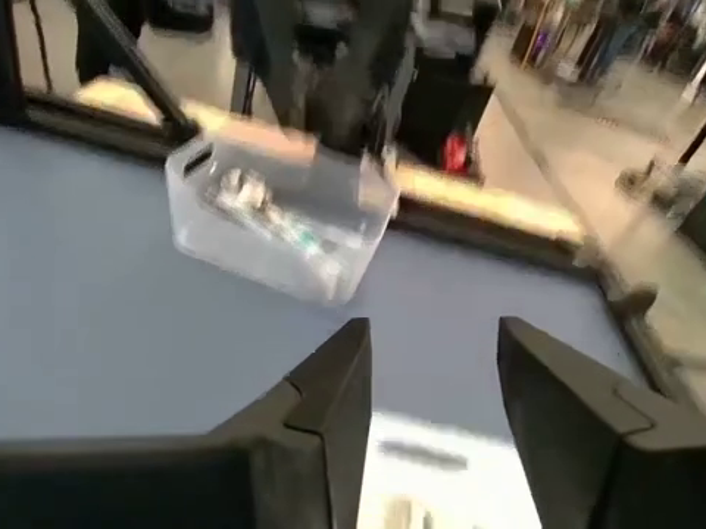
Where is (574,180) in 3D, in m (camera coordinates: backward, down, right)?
(-3.246, -0.589, 1.543)

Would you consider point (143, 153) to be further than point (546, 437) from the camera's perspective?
Yes

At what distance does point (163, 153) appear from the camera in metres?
0.548

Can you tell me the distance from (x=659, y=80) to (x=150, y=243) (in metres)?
5.745

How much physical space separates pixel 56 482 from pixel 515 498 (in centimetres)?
28.7

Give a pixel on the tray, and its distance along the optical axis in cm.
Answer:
[419, 459], 28.2 cm

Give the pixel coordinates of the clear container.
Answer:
(281, 221)

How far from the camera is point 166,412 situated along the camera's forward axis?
12.86 inches

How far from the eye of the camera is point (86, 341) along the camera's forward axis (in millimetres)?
354

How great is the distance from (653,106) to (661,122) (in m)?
0.223

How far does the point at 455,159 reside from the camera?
2065mm

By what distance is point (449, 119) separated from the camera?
233.5cm

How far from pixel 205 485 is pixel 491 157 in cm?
336.3

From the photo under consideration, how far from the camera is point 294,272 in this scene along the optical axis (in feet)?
1.419

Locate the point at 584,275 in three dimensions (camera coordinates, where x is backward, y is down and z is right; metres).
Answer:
(-0.597, 0.014, 0.297)

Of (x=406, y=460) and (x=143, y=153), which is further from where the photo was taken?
(x=143, y=153)

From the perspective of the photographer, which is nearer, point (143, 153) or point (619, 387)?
point (619, 387)

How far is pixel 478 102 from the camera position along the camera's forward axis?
2427 millimetres

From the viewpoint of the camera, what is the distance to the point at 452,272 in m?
0.545
